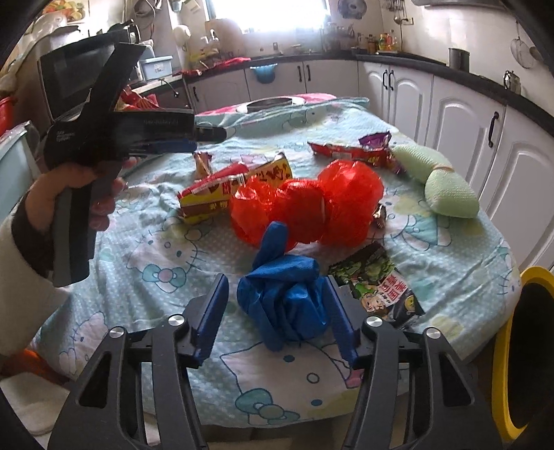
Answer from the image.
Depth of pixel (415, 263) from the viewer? 151 millimetres.
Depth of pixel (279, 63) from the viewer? 1160 millimetres.
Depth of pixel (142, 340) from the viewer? 66 millimetres.
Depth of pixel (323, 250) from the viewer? 177 millimetres.
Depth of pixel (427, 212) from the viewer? 192 millimetres.
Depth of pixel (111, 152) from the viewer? 118 millimetres.
